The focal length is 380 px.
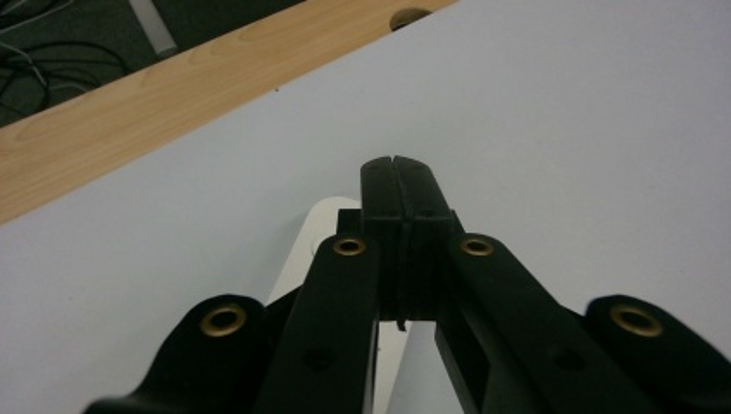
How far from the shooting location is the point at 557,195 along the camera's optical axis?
240 millimetres

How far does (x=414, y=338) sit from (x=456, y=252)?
5.35 inches

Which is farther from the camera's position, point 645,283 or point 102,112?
point 102,112

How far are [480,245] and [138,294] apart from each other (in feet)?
0.647

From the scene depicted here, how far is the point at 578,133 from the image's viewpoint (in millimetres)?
264

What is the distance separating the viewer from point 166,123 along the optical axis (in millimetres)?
277

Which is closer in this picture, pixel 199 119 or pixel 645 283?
pixel 645 283

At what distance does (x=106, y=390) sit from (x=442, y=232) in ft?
0.634

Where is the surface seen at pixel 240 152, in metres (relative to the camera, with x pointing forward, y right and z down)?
(0.247, -0.083, -0.036)

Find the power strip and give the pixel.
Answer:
[312, 247]

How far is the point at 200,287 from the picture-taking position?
206 millimetres

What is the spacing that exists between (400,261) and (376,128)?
0.186m

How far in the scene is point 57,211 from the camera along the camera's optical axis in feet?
0.736

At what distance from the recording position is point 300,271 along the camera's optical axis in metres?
0.181

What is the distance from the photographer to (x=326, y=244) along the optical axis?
0.079 meters

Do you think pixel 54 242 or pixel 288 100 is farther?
pixel 288 100

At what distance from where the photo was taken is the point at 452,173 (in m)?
0.245

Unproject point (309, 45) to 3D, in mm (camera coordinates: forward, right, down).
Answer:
(311, -47, -135)
